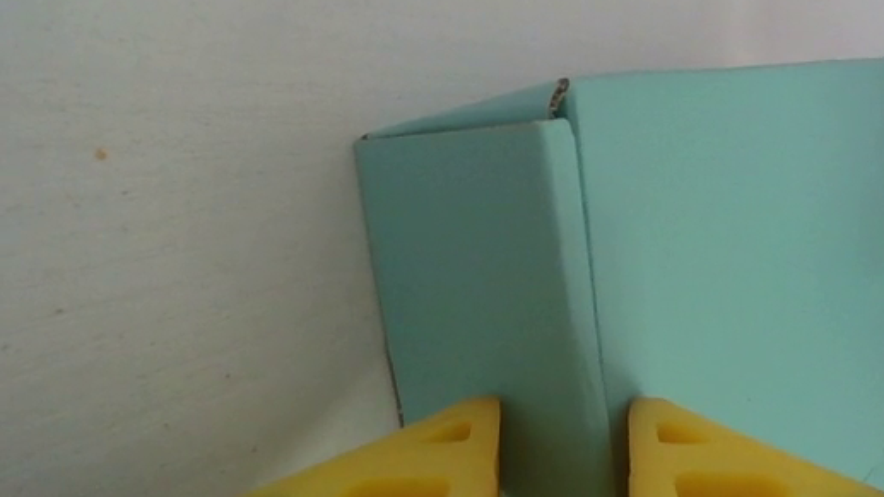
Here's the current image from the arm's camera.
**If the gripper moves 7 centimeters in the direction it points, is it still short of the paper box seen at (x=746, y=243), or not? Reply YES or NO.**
NO

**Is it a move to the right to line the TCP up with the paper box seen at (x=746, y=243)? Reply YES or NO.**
YES

